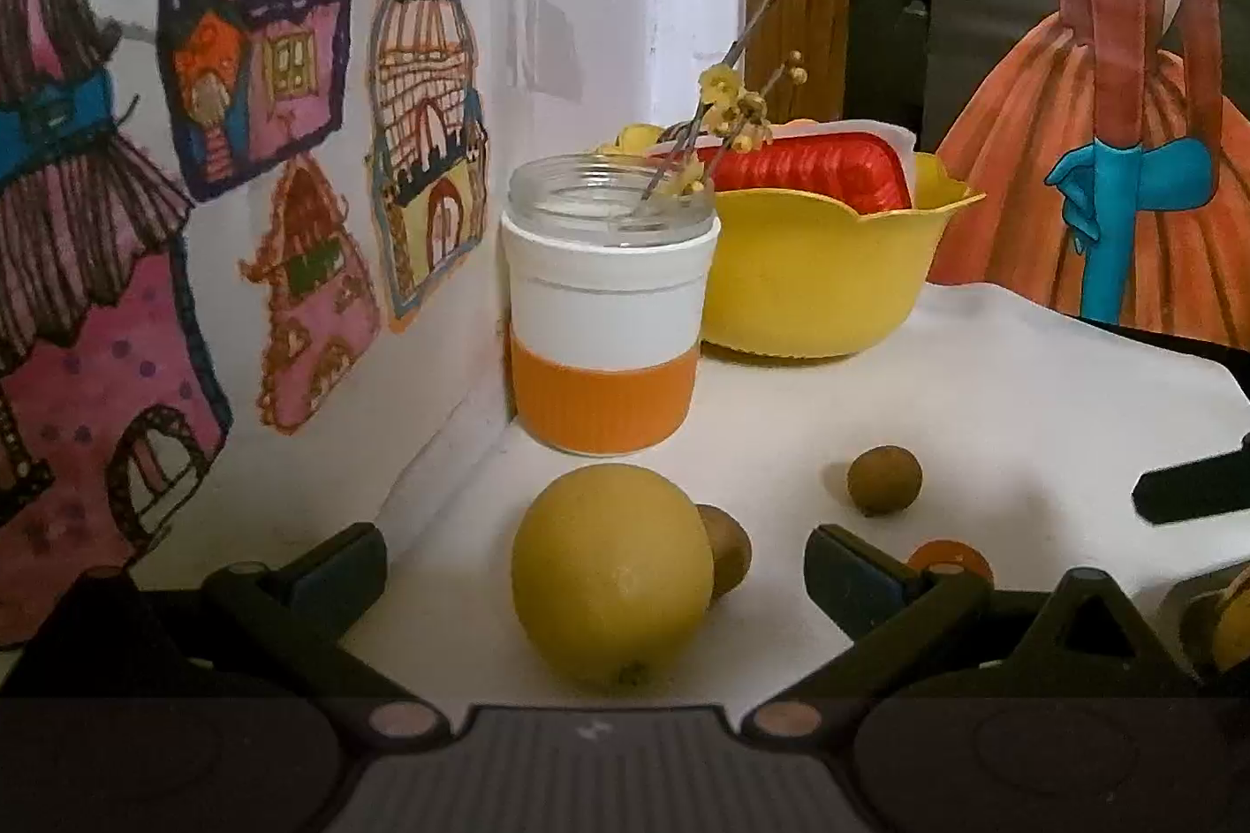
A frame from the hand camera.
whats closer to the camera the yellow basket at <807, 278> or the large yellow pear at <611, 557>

the large yellow pear

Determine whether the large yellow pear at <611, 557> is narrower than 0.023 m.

no

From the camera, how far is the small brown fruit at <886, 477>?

approximately 0.228 m

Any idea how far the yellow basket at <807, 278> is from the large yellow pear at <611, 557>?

approximately 0.183 m

